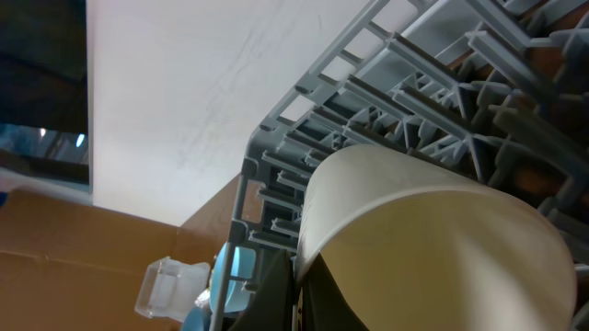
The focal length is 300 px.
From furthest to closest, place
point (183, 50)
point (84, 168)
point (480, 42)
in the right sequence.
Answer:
point (84, 168)
point (183, 50)
point (480, 42)

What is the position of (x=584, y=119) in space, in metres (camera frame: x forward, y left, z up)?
(0.169, -0.167, 0.026)

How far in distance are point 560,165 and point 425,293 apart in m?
0.101

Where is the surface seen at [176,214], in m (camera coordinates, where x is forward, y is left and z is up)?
(1.154, 0.448, -0.196)

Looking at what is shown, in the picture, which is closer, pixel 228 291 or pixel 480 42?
pixel 480 42

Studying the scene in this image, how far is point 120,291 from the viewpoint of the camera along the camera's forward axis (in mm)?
1121

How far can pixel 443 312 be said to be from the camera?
12.9 centimetres

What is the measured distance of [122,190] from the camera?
39.65 inches

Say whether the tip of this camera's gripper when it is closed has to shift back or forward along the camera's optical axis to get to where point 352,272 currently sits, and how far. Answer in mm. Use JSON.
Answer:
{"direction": "forward", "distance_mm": 44}

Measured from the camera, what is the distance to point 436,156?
24.7cm

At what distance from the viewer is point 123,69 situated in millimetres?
508

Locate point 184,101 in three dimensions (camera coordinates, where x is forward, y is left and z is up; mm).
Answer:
(559, 201, 117)

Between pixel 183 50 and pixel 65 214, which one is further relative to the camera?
pixel 65 214

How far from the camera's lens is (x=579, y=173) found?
157 millimetres

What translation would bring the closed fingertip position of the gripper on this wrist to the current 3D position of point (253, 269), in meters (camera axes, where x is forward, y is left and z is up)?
(0.273, 0.047, -0.096)

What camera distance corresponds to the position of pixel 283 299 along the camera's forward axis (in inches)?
2.45

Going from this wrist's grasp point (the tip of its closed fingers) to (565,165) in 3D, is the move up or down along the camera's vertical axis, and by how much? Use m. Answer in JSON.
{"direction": "up", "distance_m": 0.034}

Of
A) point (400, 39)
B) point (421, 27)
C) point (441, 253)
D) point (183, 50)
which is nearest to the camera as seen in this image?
point (441, 253)

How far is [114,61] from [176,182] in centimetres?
45.6

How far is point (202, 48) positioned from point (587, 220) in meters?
0.461

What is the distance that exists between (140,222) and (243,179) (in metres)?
1.040

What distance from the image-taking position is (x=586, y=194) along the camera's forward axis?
16.0 centimetres

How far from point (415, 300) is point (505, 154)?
0.126 m

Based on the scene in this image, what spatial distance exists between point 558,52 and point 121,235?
4.514ft

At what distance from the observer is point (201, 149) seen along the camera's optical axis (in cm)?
70.2

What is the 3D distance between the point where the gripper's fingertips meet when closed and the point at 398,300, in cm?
7.0

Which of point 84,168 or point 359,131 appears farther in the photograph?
point 84,168
